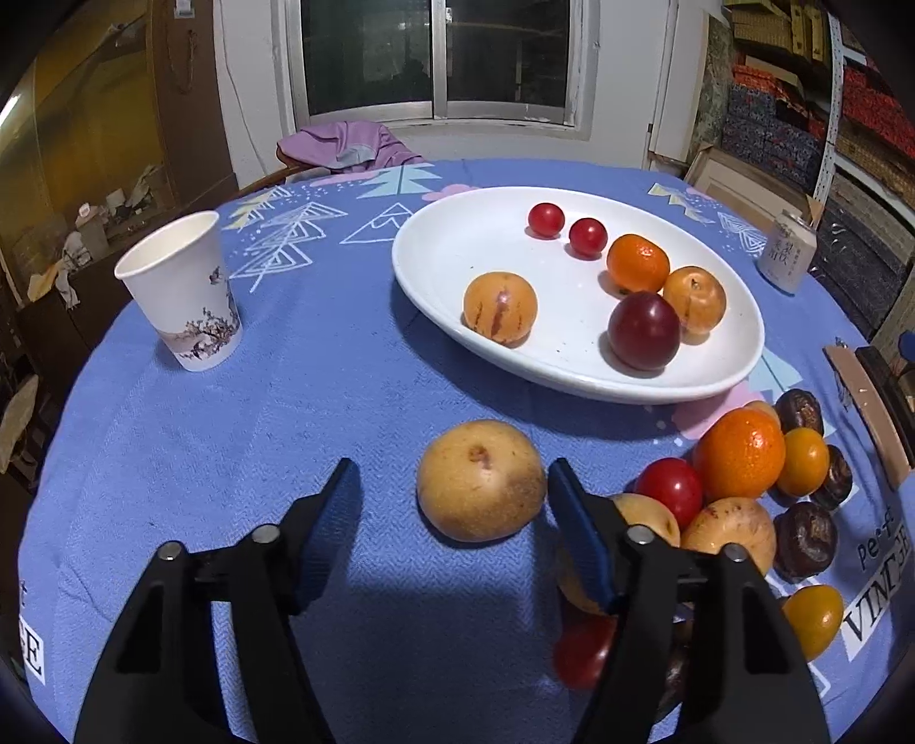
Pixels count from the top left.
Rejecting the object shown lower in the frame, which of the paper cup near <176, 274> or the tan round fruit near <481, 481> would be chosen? The paper cup.
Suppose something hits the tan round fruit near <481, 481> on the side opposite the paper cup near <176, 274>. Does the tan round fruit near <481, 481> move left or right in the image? Left.
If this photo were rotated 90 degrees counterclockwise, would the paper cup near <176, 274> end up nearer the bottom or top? Bottom.
